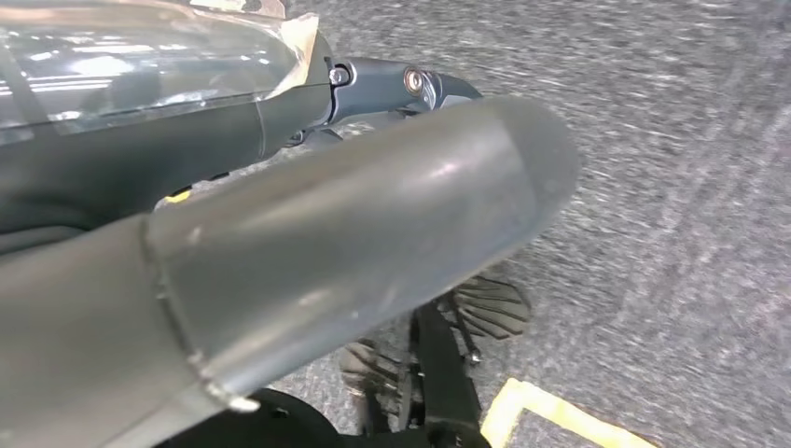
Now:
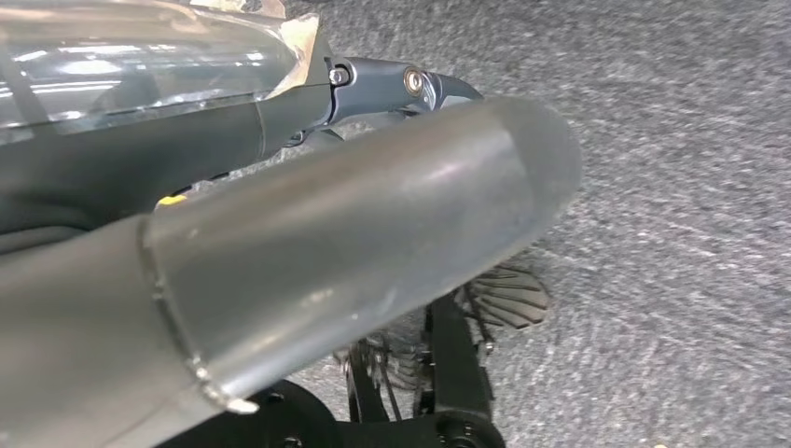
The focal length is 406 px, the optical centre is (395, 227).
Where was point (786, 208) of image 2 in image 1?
out of view
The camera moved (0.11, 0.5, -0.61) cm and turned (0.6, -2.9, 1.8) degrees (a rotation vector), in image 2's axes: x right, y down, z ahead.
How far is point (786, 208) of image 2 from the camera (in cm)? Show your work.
In image 1: out of view, so can't triangulate
Depth by eye ~ 18.4 cm
